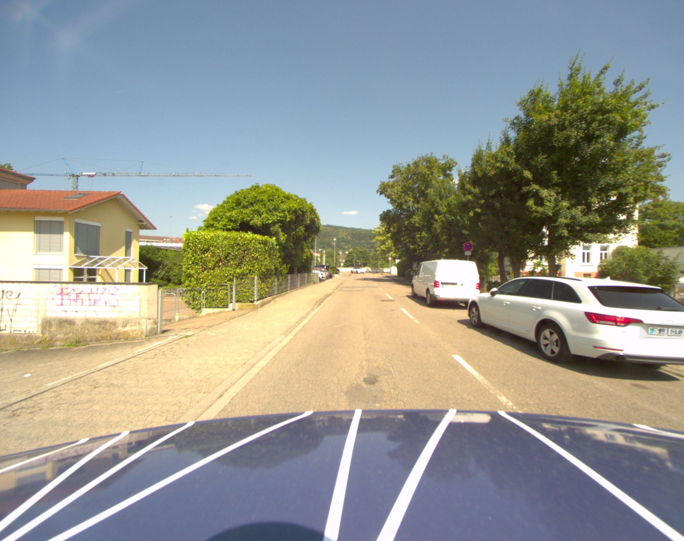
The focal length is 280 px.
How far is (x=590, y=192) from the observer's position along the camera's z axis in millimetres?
8986

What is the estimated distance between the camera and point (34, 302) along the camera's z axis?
641 cm

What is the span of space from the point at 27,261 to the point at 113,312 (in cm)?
2099

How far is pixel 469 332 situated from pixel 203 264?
9.23m

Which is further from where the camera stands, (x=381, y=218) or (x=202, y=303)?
(x=381, y=218)

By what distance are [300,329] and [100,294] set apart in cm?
443

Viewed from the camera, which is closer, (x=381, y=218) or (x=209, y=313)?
(x=209, y=313)

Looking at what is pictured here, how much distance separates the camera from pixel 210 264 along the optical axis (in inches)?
409

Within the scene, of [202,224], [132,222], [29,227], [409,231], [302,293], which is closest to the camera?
[202,224]

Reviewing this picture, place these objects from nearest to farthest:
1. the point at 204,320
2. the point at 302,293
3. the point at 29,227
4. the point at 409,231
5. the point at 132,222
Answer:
the point at 204,320, the point at 302,293, the point at 29,227, the point at 132,222, the point at 409,231

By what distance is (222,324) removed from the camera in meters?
8.46

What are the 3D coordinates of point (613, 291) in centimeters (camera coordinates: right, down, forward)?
(3062, 236, 2948)

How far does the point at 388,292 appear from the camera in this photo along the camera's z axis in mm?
22809

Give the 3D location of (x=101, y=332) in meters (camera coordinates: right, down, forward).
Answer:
(-5.06, 1.32, 6.23)

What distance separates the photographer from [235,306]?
10597 millimetres

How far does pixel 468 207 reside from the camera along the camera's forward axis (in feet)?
38.5

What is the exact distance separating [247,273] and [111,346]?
15.5 ft

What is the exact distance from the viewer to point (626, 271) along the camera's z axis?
2762 centimetres

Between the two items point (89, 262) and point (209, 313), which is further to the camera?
point (89, 262)

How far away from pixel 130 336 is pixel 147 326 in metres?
0.35

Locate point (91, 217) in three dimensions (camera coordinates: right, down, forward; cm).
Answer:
(-1790, -378, 2120)

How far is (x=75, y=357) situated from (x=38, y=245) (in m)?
20.6

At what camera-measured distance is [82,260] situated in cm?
2061
